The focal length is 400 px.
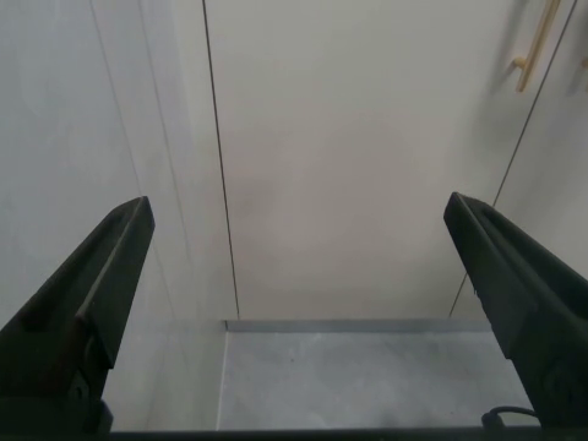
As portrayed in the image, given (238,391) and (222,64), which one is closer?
(222,64)

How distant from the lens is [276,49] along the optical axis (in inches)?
18.41

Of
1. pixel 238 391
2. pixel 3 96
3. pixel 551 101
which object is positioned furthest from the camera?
pixel 238 391

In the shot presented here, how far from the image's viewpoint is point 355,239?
2.150 ft

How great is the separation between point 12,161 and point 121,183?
0.12 m

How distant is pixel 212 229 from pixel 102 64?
0.38 meters

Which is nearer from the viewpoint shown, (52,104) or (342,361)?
(52,104)

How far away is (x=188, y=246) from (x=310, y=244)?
227 mm

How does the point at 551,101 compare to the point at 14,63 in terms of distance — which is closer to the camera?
the point at 14,63

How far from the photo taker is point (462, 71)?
1.622 feet

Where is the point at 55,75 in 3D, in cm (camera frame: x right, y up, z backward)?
(-12.8, 7.8, -20.7)

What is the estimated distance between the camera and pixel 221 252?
655 millimetres

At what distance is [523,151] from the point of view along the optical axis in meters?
0.58

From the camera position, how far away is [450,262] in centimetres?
69.7

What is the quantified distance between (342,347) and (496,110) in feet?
1.70

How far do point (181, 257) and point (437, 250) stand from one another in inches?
16.87

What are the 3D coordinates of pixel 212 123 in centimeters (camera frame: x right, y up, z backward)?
(-10.7, 12.7, -52.0)

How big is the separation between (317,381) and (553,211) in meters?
0.50

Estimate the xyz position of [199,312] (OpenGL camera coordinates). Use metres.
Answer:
(-0.135, -0.132, -0.561)

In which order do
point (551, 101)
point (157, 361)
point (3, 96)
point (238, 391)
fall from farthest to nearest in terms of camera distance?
point (238, 391), point (551, 101), point (157, 361), point (3, 96)

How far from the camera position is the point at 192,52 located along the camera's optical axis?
18.27 inches

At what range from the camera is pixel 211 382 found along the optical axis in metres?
0.64

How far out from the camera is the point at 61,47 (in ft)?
0.70
